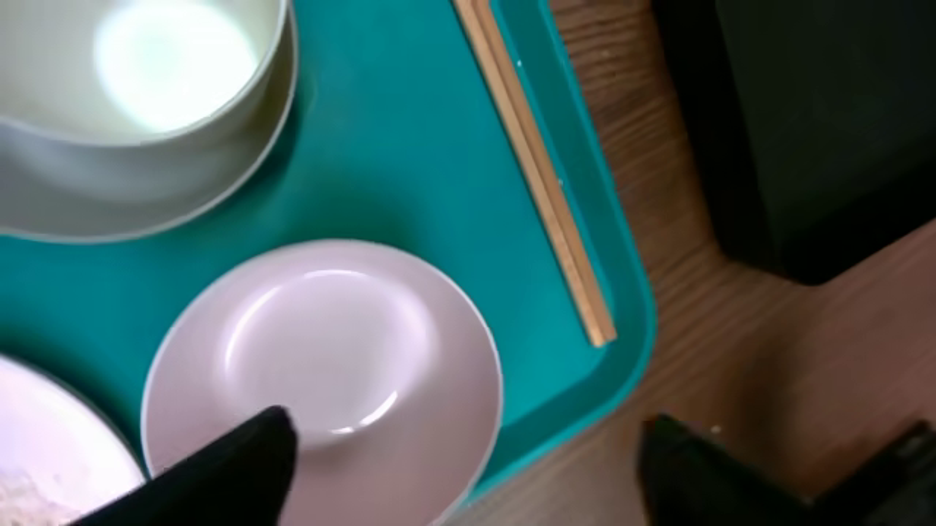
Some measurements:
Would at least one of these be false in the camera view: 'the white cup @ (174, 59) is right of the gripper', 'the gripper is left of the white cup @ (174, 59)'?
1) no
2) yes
2
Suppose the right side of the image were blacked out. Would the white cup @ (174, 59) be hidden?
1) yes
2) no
2
